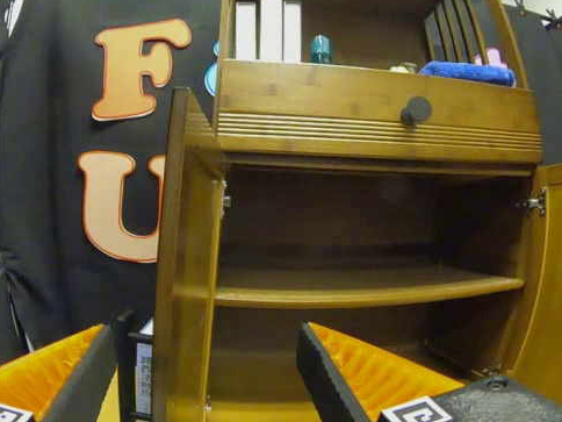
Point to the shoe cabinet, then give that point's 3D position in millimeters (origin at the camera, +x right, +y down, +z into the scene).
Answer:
(374, 236), at (219, 72, 853)

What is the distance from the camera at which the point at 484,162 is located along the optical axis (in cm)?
52.1

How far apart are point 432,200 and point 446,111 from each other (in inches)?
15.89

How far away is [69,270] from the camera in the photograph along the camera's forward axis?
87.3 centimetres

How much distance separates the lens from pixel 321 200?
831 mm

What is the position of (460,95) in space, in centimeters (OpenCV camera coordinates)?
(29.2, -18.7, 51.4)

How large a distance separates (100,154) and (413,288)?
778 millimetres

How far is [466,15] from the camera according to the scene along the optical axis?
2.430 feet

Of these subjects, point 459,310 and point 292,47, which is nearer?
point 292,47

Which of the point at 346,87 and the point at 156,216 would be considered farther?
the point at 156,216

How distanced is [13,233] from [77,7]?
0.774m

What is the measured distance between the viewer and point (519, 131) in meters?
0.525

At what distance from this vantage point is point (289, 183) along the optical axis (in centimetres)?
82.0

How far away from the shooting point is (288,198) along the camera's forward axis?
2.694 feet

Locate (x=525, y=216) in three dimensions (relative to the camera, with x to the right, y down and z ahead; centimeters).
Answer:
(44.3, 3.4, 56.8)

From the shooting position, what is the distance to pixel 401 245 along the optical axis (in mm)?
865

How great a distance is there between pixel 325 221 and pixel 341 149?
0.367 meters
